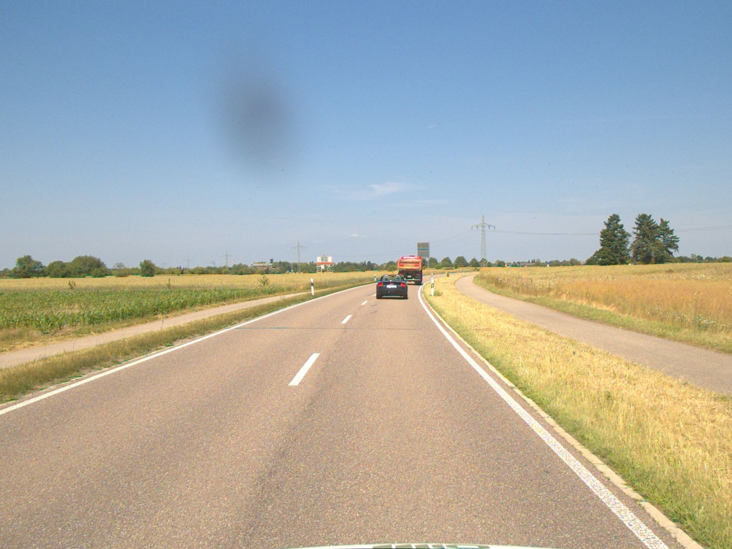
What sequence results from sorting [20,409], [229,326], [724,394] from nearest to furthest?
[20,409] → [724,394] → [229,326]

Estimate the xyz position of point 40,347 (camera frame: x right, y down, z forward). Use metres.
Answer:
(-9.53, 2.03, 21.99)

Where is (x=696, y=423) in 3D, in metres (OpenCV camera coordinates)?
(3.54, 1.52, 7.82)

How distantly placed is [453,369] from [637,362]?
14.3 feet

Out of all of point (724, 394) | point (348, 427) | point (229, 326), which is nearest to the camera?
point (348, 427)

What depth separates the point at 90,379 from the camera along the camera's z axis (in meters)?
10.5

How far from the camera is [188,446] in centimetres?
658

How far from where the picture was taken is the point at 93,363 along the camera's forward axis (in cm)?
1212

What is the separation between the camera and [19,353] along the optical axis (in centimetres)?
2022

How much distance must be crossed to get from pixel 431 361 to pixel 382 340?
3.80 m

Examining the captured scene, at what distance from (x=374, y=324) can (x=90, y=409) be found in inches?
550

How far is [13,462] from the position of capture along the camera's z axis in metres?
5.99

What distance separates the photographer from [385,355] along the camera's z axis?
541 inches

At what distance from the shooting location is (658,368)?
13.2 m

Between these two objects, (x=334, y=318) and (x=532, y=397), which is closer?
(x=532, y=397)

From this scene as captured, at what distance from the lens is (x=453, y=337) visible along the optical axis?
17.5 m

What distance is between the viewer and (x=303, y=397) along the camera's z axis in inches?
358

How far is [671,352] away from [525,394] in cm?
853

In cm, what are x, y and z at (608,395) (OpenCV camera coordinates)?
(297, 142, 897)

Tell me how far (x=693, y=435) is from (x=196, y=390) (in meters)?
5.94

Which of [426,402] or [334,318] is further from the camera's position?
[334,318]

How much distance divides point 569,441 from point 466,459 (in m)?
1.29

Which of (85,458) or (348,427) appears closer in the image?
(85,458)
